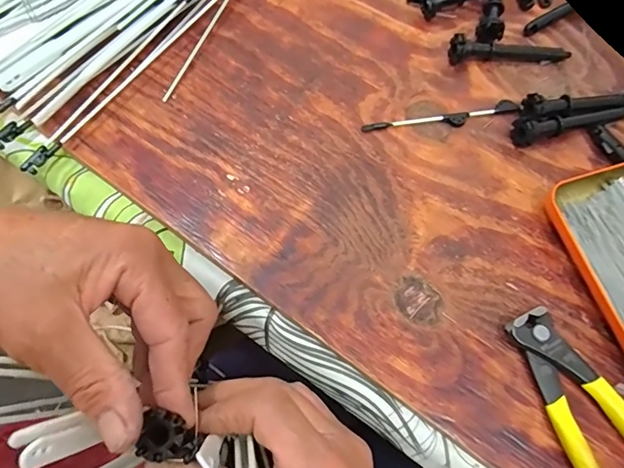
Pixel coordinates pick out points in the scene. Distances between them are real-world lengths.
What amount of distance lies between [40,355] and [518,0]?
0.431 m

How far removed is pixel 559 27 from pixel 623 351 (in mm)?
267

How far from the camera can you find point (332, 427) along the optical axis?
0.225m

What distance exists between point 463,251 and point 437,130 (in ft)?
0.314

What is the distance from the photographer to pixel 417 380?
279 millimetres

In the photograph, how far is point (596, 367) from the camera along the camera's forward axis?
0.286 meters

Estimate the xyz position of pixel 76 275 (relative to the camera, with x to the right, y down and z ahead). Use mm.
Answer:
(-100, 18, 195)

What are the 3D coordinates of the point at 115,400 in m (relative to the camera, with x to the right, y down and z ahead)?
(-0.081, 0.069, 0.190)

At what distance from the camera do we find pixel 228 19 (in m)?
0.378

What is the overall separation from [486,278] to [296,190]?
0.460ft

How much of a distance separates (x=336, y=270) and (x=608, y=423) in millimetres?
188

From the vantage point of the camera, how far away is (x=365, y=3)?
39.2cm

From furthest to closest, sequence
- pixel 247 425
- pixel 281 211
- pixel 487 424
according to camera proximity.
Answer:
pixel 281 211
pixel 487 424
pixel 247 425

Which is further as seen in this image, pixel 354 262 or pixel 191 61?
pixel 191 61

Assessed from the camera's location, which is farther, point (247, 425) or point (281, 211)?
point (281, 211)

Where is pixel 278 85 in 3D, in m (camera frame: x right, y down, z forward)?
(-0.025, -0.114, 0.355)

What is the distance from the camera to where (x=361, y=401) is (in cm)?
29.4

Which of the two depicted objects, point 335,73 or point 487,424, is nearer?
point 487,424

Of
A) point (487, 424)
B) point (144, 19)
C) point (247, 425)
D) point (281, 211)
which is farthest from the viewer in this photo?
point (144, 19)

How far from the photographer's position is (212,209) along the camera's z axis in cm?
31.4

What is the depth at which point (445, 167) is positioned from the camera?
333 millimetres

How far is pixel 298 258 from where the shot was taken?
305 millimetres

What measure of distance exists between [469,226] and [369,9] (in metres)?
0.206
